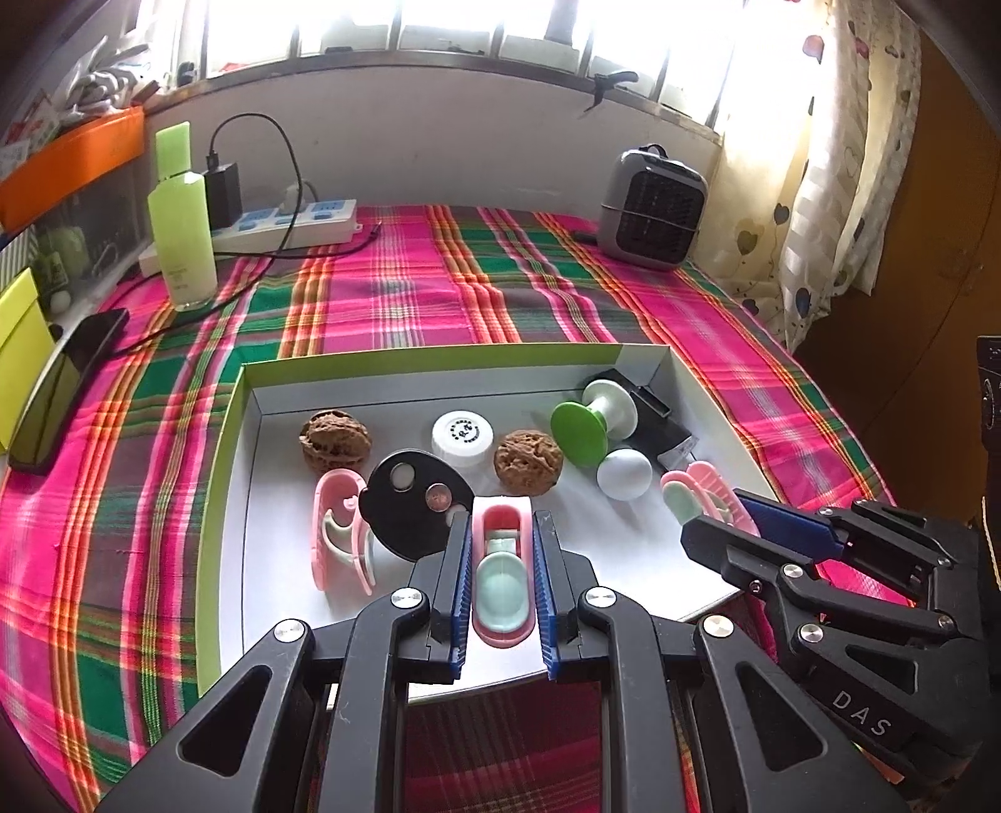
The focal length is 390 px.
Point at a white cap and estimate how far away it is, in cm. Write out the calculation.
Pixel: (460, 436)
Edges: (431, 439), (493, 439)
Size in the image = 493 - 431 = 62 px
Actual size ~ 2.6 cm
Distance from the camera = focal length * actual size / size in the image = 390 * 2.6 / 62 = 16.4 cm
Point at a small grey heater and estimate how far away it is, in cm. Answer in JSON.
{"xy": [655, 201], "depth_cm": 33.4}
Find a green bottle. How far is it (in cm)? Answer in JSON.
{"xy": [196, 286], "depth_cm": 22.0}
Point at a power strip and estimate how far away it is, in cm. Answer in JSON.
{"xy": [325, 221], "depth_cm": 30.2}
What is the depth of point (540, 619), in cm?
8.2
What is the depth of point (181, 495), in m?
0.137
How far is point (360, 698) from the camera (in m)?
0.049
